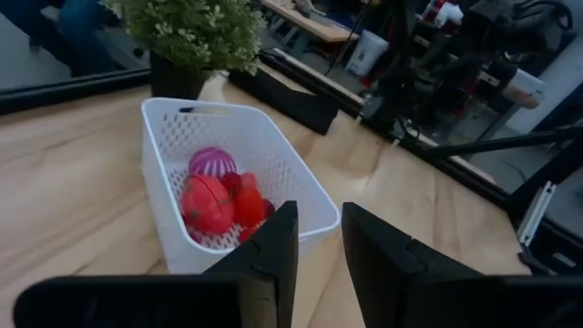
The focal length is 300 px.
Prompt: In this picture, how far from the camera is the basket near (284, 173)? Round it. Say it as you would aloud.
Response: Thirty-four centimetres.

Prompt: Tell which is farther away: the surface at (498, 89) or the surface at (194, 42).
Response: The surface at (498, 89).

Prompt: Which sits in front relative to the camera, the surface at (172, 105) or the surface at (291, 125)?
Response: The surface at (172, 105).

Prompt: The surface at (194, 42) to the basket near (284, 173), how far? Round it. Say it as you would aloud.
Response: Eighteen centimetres.

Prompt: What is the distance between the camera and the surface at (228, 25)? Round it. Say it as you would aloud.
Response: Thirty-five centimetres.

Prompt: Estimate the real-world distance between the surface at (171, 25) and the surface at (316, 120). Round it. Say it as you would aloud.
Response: Thirty-four centimetres.

